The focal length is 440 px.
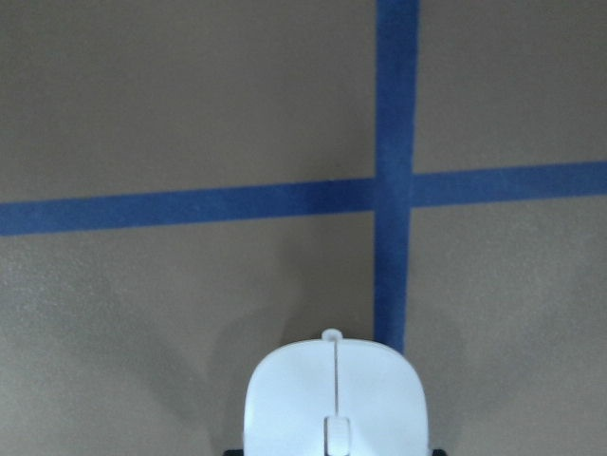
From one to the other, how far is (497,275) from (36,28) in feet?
0.50

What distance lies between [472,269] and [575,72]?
0.208 ft

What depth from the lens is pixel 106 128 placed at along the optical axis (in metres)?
0.13

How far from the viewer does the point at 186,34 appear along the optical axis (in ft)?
0.38

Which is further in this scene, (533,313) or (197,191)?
(533,313)

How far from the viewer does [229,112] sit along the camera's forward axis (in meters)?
0.12

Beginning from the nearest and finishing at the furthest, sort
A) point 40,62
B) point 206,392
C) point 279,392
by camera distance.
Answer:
point 40,62 → point 279,392 → point 206,392

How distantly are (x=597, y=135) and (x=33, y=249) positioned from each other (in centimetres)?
17.3

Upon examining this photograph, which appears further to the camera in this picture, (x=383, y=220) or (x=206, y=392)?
(x=206, y=392)

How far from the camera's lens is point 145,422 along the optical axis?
16.6 cm

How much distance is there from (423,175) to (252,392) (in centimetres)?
8.6

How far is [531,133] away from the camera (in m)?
0.13

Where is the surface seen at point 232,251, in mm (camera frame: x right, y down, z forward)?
(-22, 7, 138)

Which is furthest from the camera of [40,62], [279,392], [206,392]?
[206,392]

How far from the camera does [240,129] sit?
12.5 cm

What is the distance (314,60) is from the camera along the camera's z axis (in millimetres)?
118

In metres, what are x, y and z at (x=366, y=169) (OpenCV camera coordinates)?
(0.019, -0.018, 0.129)

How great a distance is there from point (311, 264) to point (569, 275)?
86 millimetres

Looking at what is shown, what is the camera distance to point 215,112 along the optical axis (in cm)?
12.4

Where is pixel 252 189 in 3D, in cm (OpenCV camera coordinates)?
(-1.5, -1.2, 13.1)

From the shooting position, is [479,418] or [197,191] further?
[479,418]

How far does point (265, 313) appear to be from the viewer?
0.490 feet

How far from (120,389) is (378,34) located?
14.6 centimetres
